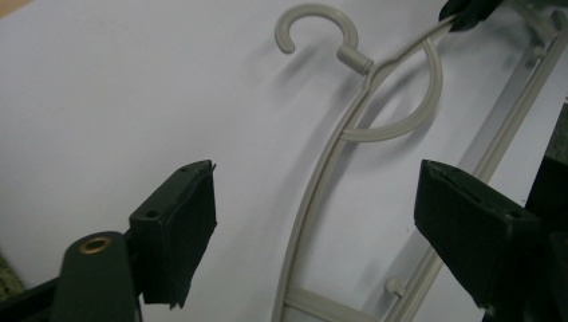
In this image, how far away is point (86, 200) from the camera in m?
0.199

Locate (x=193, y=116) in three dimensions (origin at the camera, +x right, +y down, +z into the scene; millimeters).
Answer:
(-73, -36, 232)

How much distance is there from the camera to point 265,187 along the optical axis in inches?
7.88

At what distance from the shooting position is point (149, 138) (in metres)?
0.222

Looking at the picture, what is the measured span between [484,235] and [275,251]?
0.418 feet

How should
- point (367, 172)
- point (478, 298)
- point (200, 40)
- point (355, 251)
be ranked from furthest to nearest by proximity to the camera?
point (200, 40)
point (367, 172)
point (355, 251)
point (478, 298)

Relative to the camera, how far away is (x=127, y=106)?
239 millimetres

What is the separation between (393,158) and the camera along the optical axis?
0.207 meters

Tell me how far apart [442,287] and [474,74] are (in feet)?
0.585

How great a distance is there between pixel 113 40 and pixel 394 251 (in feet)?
1.004

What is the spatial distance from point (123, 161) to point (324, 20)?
22.1 centimetres

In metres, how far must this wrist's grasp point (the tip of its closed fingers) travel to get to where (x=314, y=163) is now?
0.096

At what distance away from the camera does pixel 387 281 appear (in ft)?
0.549

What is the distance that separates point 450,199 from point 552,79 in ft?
0.798

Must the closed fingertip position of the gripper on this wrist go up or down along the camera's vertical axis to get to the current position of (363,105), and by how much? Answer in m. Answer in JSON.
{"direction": "up", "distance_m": 0.051}

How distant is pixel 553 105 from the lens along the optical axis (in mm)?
224

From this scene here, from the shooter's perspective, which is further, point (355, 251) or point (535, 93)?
point (535, 93)

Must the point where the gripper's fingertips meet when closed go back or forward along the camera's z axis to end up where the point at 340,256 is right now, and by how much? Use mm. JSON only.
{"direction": "forward", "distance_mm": 62}

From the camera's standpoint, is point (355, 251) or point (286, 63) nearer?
point (355, 251)

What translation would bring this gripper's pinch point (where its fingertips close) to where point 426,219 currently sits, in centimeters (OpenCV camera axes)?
(3.6, 1.1, -2.0)

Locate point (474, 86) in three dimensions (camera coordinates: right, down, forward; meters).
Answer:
(0.156, -0.061, 0.236)

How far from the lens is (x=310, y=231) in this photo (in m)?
0.184

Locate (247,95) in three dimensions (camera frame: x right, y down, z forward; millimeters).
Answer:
(-31, -54, 240)

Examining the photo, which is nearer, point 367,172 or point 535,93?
point 367,172

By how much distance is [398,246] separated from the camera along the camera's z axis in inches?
7.00

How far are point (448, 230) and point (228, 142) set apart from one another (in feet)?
0.543

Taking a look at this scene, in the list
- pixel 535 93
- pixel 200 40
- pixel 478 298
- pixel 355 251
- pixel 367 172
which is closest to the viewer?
pixel 478 298
